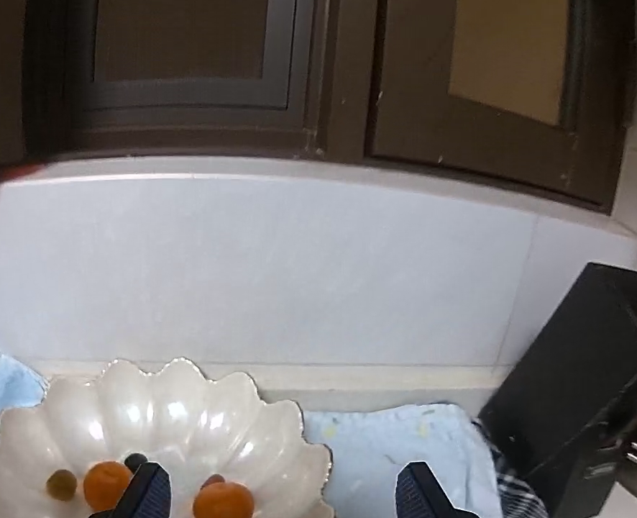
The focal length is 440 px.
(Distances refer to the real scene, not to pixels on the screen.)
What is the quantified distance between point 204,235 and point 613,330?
0.349 meters

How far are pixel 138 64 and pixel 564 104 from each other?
0.507m

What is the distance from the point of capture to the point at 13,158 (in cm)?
32.7

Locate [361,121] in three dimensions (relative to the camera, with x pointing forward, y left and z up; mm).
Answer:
(436, -45, 141)

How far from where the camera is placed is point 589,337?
31.3cm

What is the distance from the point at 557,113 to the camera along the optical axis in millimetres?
475

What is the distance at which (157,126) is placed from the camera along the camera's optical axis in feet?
1.552

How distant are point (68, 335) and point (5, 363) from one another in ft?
0.260

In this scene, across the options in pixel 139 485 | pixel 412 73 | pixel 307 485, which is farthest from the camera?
pixel 412 73

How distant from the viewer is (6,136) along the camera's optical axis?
0.314m

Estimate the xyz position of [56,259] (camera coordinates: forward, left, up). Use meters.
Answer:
(0.360, 0.240, 0.009)

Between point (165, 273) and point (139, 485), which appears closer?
point (139, 485)

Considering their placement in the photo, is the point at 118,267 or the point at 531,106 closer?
the point at 118,267

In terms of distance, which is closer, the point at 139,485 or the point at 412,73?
the point at 139,485

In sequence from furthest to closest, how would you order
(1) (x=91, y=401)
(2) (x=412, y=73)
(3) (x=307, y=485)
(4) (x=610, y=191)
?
(4) (x=610, y=191) → (2) (x=412, y=73) → (1) (x=91, y=401) → (3) (x=307, y=485)

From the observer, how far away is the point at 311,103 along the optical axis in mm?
484

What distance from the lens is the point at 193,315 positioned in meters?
0.403

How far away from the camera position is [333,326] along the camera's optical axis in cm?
43.3

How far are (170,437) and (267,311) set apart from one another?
151mm

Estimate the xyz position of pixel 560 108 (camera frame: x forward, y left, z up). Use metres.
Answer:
(0.474, -0.299, 0.201)

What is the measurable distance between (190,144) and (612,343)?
431 millimetres

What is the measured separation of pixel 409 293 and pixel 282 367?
5.85 inches

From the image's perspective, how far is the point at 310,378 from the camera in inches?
17.36
